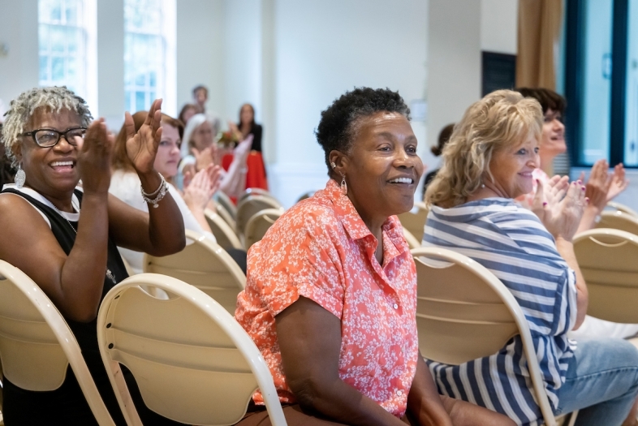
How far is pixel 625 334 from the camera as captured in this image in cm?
228

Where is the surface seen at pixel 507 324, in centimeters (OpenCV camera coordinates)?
(44, 26, 159)

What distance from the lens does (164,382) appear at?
118cm

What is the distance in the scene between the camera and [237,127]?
884 centimetres

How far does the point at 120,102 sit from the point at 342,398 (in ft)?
28.5

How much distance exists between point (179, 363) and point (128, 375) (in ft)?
1.39

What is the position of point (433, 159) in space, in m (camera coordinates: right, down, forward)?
(1.09, -0.51, 6.40)

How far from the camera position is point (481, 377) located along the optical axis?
1.72m

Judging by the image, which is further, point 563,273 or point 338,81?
point 338,81

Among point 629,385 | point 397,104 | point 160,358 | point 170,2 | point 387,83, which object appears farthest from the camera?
point 170,2

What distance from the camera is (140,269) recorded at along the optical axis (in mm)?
2432

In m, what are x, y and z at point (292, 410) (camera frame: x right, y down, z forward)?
(-0.05, 0.38, 1.28)

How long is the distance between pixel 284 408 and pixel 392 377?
248mm

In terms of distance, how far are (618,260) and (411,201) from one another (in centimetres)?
98

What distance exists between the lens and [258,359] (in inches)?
40.9

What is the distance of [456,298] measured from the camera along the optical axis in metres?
1.64

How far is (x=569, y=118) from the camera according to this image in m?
6.90

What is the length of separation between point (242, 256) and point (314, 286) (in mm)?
1598

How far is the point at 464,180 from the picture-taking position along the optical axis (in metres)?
1.97

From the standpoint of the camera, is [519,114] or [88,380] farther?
[519,114]

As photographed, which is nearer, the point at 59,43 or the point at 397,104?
the point at 397,104

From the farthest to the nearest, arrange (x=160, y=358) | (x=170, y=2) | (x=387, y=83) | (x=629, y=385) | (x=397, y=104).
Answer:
1. (x=170, y=2)
2. (x=387, y=83)
3. (x=629, y=385)
4. (x=397, y=104)
5. (x=160, y=358)

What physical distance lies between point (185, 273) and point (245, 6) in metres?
8.25
